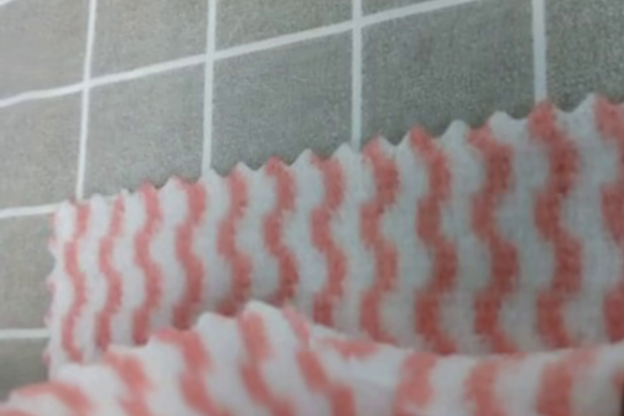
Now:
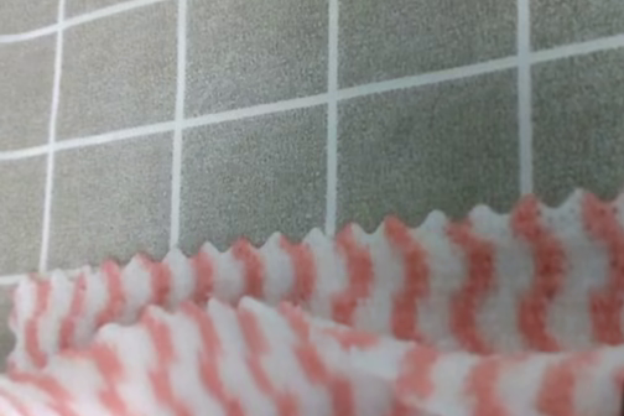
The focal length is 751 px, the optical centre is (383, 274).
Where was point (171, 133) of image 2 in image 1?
[203, 65]
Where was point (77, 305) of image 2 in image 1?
[116, 226]
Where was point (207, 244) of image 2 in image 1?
[240, 164]
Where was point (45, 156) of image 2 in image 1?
[80, 93]
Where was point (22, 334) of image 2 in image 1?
[62, 255]
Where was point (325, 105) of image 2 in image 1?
[349, 32]
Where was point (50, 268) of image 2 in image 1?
[87, 195]
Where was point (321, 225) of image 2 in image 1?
[348, 142]
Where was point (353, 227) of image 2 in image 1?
[380, 139]
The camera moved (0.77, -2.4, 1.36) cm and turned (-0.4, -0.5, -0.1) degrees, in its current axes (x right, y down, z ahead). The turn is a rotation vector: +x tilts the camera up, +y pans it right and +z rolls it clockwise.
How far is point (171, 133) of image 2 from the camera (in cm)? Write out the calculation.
In image 1: (203, 65)
Lens distortion: small
Corrected for the turn = (203, 65) rotated by (0.4, 0.5, 0.1) degrees = (210, 59)
Parallax in y = 59 - 133 = -74 px
Pixels from centre = 59 - 274 = -215 px
Depth = (focal length · move down - pixels from centre · move ahead) / parallax = (751 · (-2.4) - (-215) · 1.36) / (-74) = (-1802.4 - (-292.4)) / (-74) = -1510 / (-74) = 20.4 cm
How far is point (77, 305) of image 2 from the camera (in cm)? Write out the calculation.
In image 1: (116, 226)
Lens distortion: small
Corrected for the turn = (116, 226) rotated by (0.4, 0.5, 0.1) degrees = (123, 220)
Parallax in y = 220 - 305 = -85 px
Pixels from centre = 220 - 274 = -54 px
Depth = (focal length · move down - pixels from centre · move ahead) / parallax = (751 · (-2.4) - (-54) · 1.36) / (-85) = (-1802.4 - (-73.44)) / (-85) = -1728.96 / (-85) = 20.3 cm
